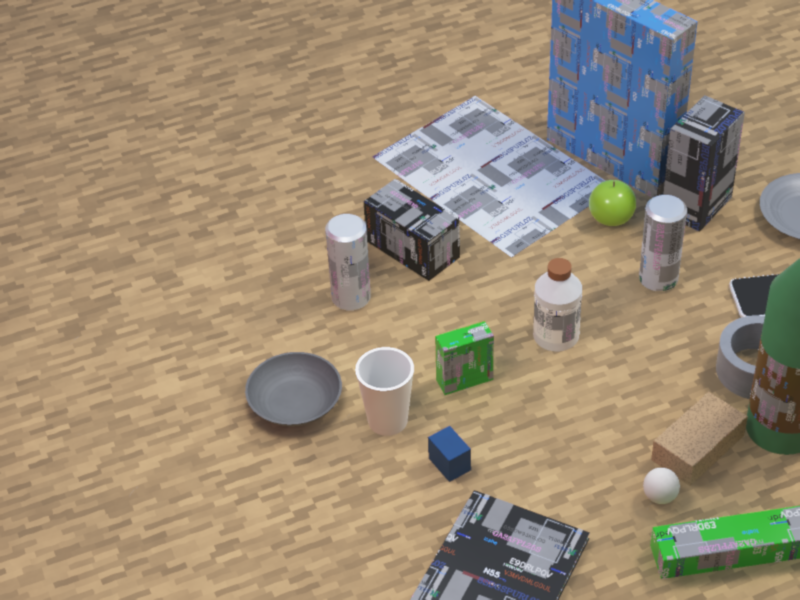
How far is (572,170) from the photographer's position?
7.691 feet

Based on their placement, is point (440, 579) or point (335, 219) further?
point (335, 219)

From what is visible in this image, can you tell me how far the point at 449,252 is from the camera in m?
2.194

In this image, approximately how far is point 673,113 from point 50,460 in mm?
950

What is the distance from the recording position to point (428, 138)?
2407mm

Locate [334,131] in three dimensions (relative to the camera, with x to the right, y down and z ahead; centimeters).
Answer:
(-9.9, -25.5, 242.7)

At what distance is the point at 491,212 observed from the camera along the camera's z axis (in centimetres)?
228.6

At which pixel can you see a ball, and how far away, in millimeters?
[661, 485], 1883 millimeters

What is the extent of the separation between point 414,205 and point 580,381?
34.2cm

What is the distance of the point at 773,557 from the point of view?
72.41 inches

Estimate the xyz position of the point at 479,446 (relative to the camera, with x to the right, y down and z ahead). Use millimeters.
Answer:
(98, 181, 1984)

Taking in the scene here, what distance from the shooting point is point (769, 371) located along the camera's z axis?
73.96 inches

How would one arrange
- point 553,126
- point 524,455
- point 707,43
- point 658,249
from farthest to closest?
1. point 707,43
2. point 553,126
3. point 658,249
4. point 524,455

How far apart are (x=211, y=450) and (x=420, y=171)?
583 millimetres

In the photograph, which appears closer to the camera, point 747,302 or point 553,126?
point 747,302

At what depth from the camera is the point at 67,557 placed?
6.191 feet

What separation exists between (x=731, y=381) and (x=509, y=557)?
0.390 metres

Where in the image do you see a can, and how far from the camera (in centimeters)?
(348,261), 208.8 centimeters

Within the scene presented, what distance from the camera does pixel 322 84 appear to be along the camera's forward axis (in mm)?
2509
